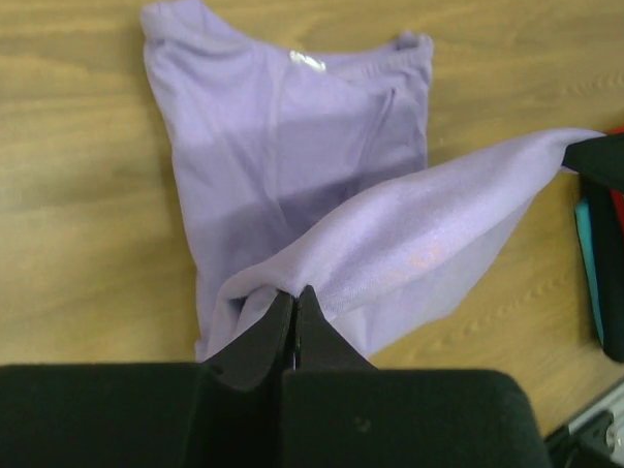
Prompt: At what distance from the camera does point (229, 259) appear (mm)?
Response: 266 mm

Prompt: From the camera's point of view, which is nearer: point (107, 321) or point (592, 116)?
Response: point (107, 321)

Prompt: What's the distance to point (526, 361) from the camera position (mm)?
Response: 456 mm

Prompt: Depth of point (175, 59) from the viewer (mm)?
Response: 238 mm

Prompt: What is the distance between point (526, 361) and point (566, 124), measured point to point (mm)?
Response: 272 mm

